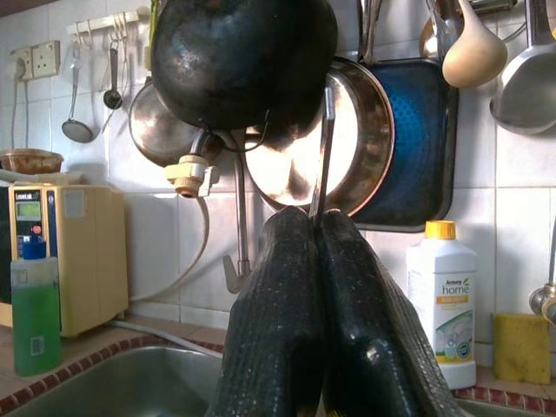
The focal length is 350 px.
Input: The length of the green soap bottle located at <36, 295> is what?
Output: About 8.3 inches.
